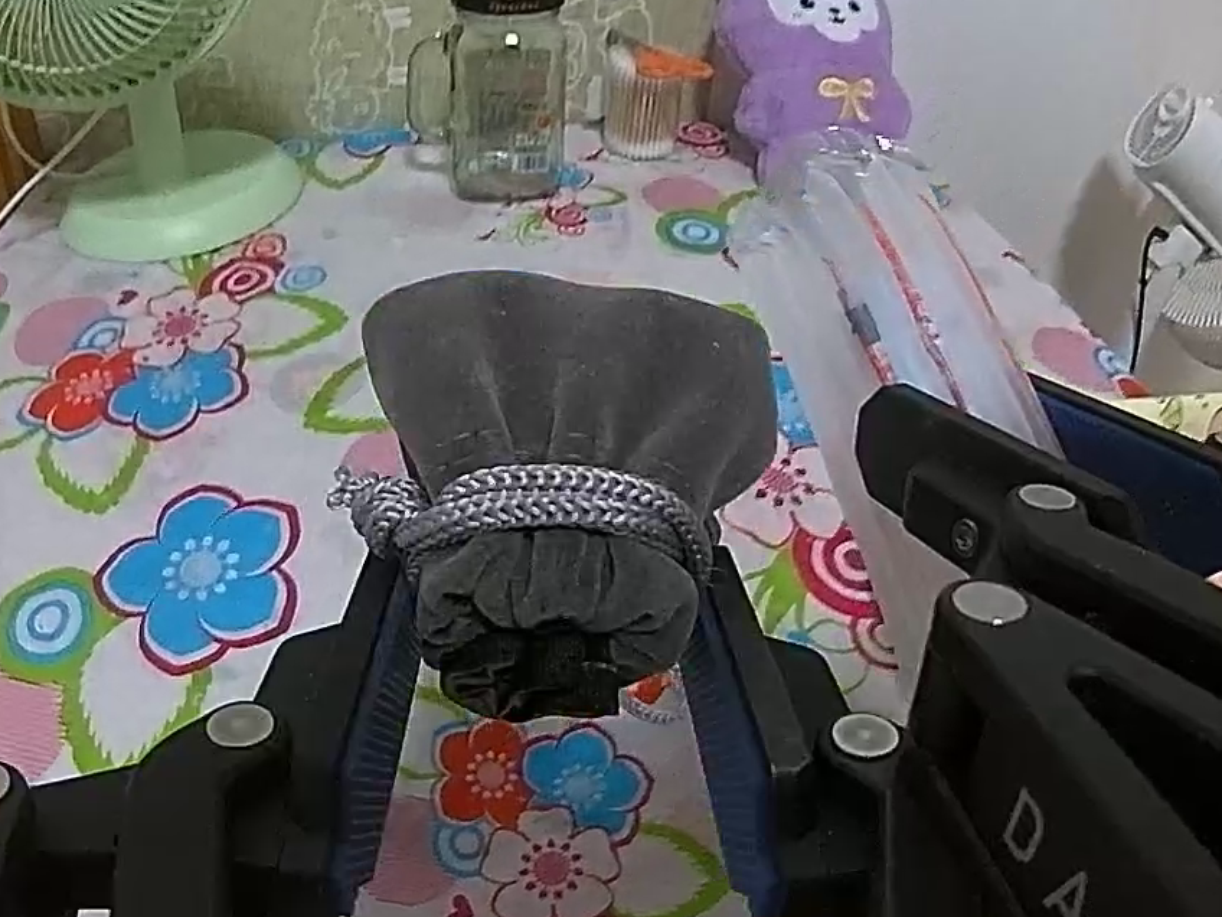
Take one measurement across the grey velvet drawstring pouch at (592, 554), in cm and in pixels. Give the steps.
Actual size ≈ 5.5 cm
Endpoints: (558, 280), (612, 710)
Size in the image = √((612 - 558)² + (710 - 280)²) = 433 px
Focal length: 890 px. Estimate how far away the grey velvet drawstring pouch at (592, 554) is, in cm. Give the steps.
Distance from the camera = focal length × actual size / size in the image = 890 × 5.5 / 433 = 11.3 cm
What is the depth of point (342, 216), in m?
0.561
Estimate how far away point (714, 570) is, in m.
0.100
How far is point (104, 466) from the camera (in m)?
0.365
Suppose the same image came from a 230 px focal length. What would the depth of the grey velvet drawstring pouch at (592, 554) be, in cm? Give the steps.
Distance from the camera = focal length × actual size / size in the image = 230 × 5.5 / 433 = 2.9 cm
